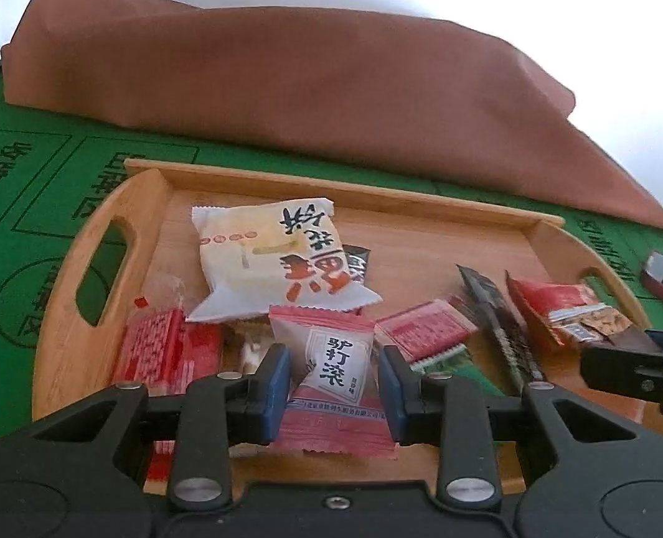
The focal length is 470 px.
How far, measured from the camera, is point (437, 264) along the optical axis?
327 millimetres

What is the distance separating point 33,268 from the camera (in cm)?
25.7

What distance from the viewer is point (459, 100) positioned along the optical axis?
48.5cm

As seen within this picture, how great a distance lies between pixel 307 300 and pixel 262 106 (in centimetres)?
26.5

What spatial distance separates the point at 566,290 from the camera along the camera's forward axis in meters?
0.264

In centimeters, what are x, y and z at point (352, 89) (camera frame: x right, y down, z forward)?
(2.1, -18.2, 44.6)

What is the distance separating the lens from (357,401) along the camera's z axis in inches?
5.89

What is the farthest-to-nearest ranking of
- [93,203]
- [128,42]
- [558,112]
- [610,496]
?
1. [558,112]
2. [128,42]
3. [93,203]
4. [610,496]

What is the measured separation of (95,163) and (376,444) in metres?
0.345

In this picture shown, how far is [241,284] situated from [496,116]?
400 millimetres

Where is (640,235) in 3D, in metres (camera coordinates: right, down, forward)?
(0.374, -0.036, 0.471)

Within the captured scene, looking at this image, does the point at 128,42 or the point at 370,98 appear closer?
the point at 128,42

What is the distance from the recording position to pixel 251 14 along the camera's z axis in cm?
41.1

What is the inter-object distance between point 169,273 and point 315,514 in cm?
23.1

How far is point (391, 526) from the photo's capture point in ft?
0.179

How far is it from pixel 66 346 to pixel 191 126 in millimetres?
290

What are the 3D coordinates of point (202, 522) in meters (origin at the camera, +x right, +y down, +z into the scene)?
(-0.017, 0.034, 0.054)

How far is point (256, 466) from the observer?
18.5 centimetres

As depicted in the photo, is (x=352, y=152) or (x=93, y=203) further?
(x=352, y=152)

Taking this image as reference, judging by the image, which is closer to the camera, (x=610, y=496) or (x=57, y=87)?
(x=610, y=496)

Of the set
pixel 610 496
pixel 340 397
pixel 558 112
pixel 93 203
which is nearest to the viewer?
pixel 610 496

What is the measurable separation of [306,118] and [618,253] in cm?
35.3

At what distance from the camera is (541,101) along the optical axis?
0.495 m
